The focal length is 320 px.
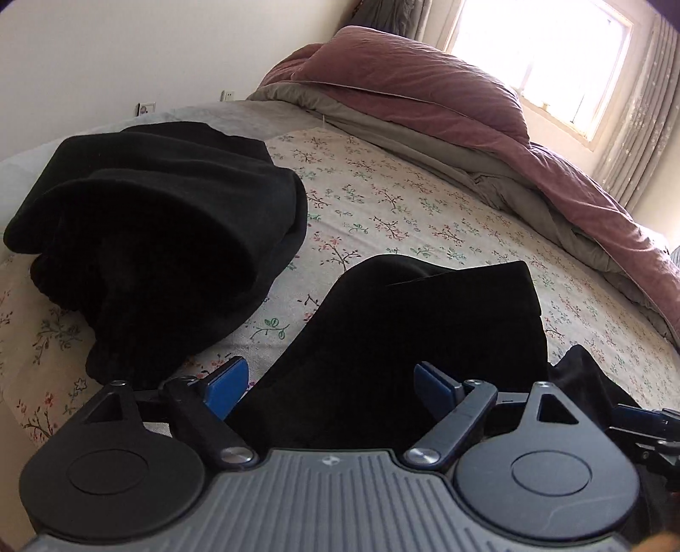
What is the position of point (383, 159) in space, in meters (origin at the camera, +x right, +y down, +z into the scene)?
(0.109, -0.278, 0.626)

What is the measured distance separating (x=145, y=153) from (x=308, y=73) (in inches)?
27.90

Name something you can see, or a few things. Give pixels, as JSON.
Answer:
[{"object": "window", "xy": [540, 55]}, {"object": "black pants", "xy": [408, 340]}]

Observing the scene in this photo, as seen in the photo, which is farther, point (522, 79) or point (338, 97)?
point (522, 79)

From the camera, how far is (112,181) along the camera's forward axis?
133mm

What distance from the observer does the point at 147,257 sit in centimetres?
14.3

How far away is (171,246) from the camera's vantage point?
15.0 centimetres

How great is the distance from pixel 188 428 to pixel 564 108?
2.92m

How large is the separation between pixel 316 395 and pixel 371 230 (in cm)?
26.7

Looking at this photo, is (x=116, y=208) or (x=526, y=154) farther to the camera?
(x=526, y=154)

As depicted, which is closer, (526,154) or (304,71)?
(526,154)

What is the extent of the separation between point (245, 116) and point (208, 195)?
1.699 feet

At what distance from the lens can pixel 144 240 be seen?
14.4cm

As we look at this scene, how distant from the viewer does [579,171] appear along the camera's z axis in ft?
2.12

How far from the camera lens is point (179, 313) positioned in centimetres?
15.3

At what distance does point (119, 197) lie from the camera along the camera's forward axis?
0.14 meters

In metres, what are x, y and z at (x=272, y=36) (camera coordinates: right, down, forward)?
(-0.306, -1.306, 1.214)

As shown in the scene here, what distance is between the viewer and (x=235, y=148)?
421 mm
